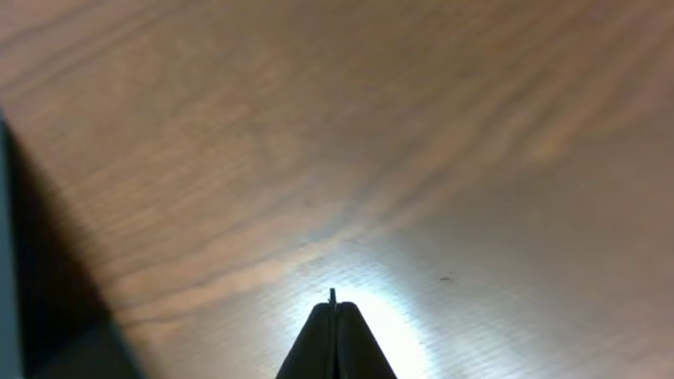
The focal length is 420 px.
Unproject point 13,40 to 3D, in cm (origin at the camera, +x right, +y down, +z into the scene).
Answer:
(-22.3, -10.3, 28.2)

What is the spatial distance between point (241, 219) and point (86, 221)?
0.118 m

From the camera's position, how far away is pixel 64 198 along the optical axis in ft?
0.992

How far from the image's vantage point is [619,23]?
0.243 metres

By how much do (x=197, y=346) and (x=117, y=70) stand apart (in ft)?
0.684

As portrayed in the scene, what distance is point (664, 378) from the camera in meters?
0.285

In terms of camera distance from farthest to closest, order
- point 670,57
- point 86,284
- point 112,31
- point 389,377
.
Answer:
point 86,284 > point 112,31 > point 670,57 > point 389,377

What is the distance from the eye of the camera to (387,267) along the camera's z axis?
28.8 cm

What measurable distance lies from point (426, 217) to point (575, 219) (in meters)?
0.095

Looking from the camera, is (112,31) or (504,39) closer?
(504,39)

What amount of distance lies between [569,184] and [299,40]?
19.4cm

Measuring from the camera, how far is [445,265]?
0.284m

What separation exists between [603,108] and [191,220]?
0.917ft

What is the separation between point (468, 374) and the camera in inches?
11.77

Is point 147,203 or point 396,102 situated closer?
point 396,102

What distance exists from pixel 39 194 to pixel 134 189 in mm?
76

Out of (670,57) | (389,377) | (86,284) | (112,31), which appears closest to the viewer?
(389,377)

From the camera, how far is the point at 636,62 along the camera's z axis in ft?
0.808

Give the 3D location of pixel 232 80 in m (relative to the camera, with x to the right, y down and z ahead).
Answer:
(-0.069, -0.072, 0.273)

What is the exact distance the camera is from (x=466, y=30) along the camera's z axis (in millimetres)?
252

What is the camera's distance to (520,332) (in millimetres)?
288

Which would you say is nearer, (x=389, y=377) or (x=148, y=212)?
(x=389, y=377)

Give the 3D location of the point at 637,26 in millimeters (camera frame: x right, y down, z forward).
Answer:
(176, -96, 242)
